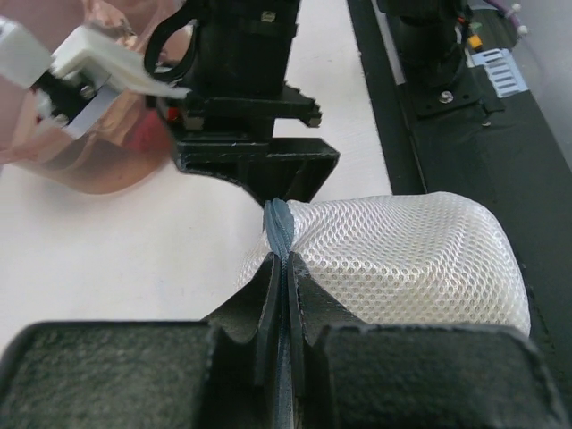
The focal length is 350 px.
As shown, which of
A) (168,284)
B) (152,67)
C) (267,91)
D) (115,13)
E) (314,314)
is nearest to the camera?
(314,314)

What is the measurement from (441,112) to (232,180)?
30.5 cm

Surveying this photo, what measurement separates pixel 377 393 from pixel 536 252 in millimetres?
367

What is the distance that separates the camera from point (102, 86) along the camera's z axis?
0.178m

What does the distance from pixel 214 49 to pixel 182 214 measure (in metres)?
0.320

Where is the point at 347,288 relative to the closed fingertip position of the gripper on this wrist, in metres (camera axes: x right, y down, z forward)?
(0.029, 0.015, 0.015)

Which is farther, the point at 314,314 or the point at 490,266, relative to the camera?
the point at 490,266

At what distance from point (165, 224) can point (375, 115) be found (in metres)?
0.313

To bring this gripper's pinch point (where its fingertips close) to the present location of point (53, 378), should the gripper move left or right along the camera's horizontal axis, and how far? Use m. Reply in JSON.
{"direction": "left", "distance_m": 0.019}

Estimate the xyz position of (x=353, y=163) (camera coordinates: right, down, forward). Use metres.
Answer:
(0.079, -0.069, 0.423)

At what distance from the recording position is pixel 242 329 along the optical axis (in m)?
0.073

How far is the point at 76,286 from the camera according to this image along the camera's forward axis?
0.493 m

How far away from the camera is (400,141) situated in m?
0.414

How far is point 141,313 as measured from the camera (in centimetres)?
44.0

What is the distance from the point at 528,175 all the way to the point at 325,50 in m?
0.317

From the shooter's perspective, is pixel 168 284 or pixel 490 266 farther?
pixel 168 284

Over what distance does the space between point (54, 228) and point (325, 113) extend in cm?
46.0

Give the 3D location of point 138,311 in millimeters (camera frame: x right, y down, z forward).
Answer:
(-190, 116, 442)

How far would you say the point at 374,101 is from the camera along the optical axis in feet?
1.468

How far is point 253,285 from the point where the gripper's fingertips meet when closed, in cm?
4.5

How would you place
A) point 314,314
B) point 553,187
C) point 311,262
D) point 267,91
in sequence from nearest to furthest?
1. point 314,314
2. point 311,262
3. point 267,91
4. point 553,187

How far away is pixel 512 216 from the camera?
34.0 centimetres

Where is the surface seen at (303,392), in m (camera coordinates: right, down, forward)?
(0.003, 0.029, 0.058)

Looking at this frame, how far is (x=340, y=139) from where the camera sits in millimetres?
442

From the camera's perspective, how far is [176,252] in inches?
18.03

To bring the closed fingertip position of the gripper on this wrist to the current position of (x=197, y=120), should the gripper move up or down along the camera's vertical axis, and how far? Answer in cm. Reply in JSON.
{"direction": "up", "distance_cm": 7.0}

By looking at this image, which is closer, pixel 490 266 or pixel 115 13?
pixel 490 266
